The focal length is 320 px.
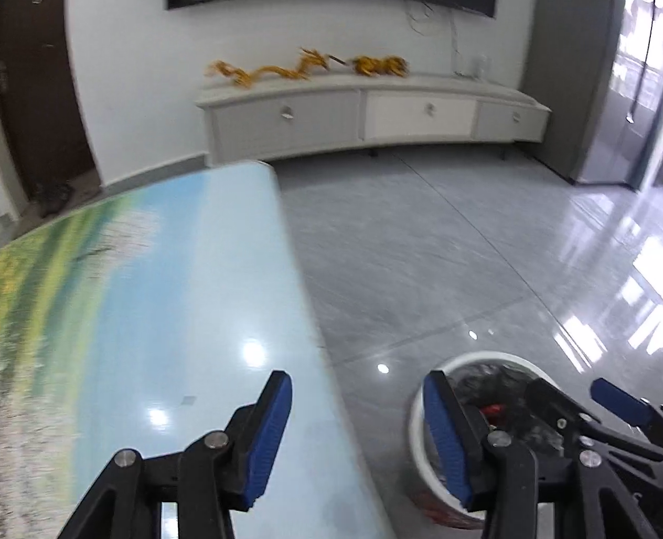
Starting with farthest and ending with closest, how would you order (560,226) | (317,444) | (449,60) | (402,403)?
(449,60) → (560,226) → (402,403) → (317,444)

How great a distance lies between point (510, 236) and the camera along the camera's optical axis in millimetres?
1067

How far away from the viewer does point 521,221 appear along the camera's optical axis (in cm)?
115.1

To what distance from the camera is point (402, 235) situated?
1054 millimetres

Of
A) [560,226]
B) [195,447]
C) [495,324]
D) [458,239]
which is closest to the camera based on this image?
[195,447]

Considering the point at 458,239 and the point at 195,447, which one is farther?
the point at 458,239

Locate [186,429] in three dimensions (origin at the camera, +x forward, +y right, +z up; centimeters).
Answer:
(16.9, -9.3, -9.7)

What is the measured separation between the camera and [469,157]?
1.579 meters

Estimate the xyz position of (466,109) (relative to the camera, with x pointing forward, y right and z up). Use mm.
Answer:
(1317, 625, 782)

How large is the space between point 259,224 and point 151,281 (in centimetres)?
11.9

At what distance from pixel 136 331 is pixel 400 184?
124.0 cm

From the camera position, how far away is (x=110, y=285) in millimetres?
260

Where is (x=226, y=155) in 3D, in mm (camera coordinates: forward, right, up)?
(1165, -414, 448)

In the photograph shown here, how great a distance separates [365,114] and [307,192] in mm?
411

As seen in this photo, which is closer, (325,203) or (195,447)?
(195,447)

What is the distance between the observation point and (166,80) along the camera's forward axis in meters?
1.094

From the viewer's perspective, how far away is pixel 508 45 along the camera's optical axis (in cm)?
135.9

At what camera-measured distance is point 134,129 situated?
1.189m

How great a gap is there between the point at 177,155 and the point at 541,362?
5.437 feet

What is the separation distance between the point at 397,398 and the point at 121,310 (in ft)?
1.891

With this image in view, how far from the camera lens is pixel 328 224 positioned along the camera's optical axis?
1.096 meters

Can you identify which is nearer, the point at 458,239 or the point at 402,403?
the point at 402,403

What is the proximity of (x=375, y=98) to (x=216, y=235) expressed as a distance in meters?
1.147
